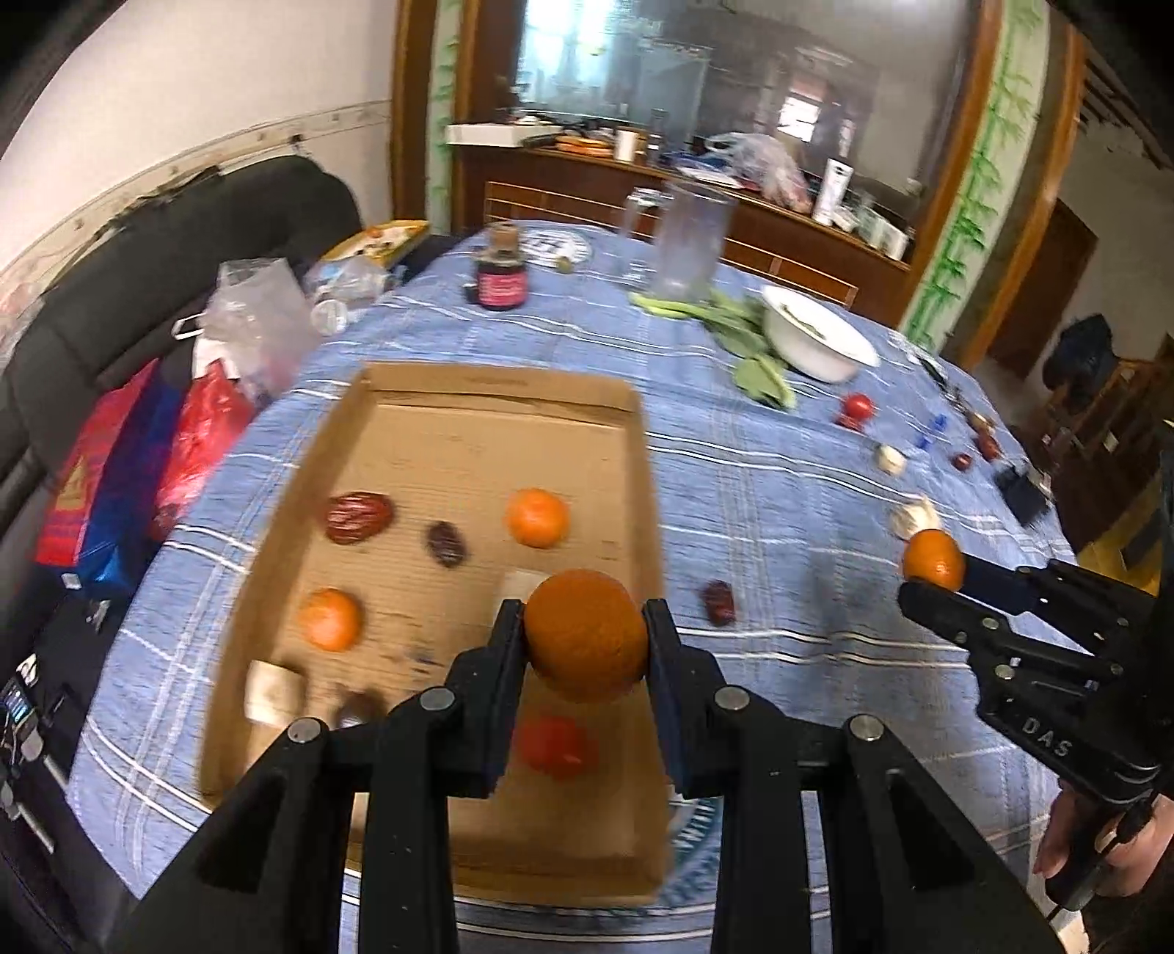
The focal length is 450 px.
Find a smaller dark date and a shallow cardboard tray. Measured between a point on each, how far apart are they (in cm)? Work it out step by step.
Smaller dark date: pixel (447, 543), depth: about 23.3 cm
Shallow cardboard tray: pixel (469, 381), depth: about 30.8 cm
Difference in the image plane: about 10.7 cm
Depth difference = 30.8 - 23.3 = 7.5 cm
Straight-line distance = sqrt(difference in the image plane^2 + depth difference^2) = sqrt(10.7^2 + 7.5^2) = 13.1 cm
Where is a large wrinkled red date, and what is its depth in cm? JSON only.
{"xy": [357, 517], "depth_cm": 23.0}
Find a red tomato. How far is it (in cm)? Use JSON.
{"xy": [555, 745], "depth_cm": 16.6}
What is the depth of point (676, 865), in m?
0.153
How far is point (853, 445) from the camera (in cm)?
37.3
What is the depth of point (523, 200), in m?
0.993
